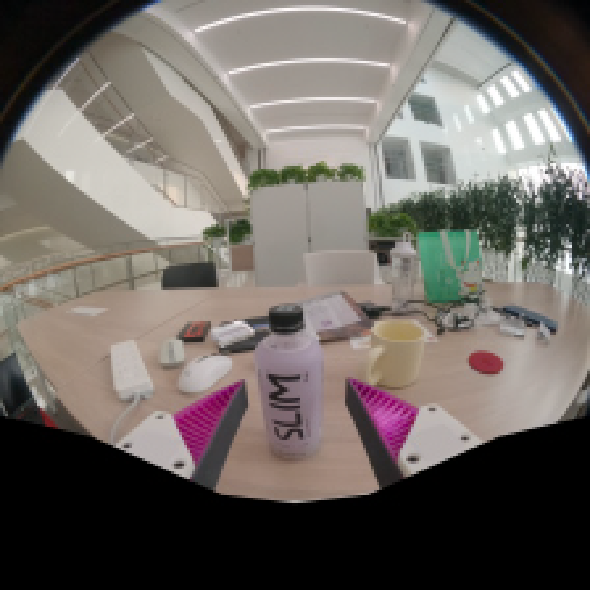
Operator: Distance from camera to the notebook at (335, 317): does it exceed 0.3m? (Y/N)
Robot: Y
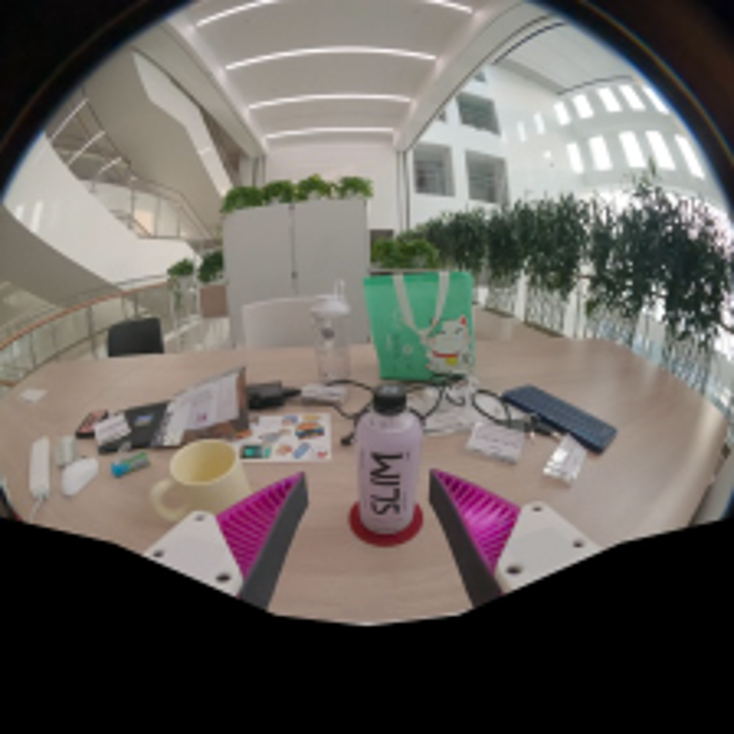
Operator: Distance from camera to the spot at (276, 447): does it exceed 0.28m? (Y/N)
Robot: Y
